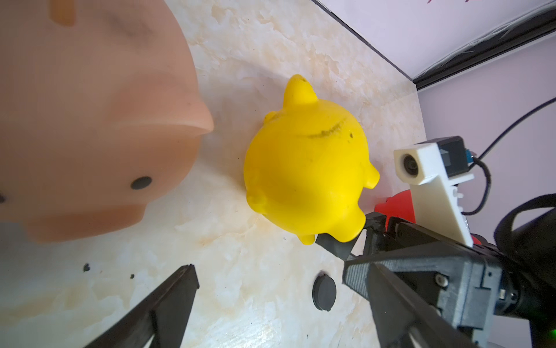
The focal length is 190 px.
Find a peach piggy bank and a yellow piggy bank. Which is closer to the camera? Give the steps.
Peach piggy bank: at (105, 116), depth ~ 6.1 cm
Yellow piggy bank: at (309, 170), depth ~ 12.5 cm
Depths: 6.1 < 12.5
Closer: peach piggy bank
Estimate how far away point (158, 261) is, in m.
0.142
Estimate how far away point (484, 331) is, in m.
0.133
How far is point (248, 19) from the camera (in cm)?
23.6
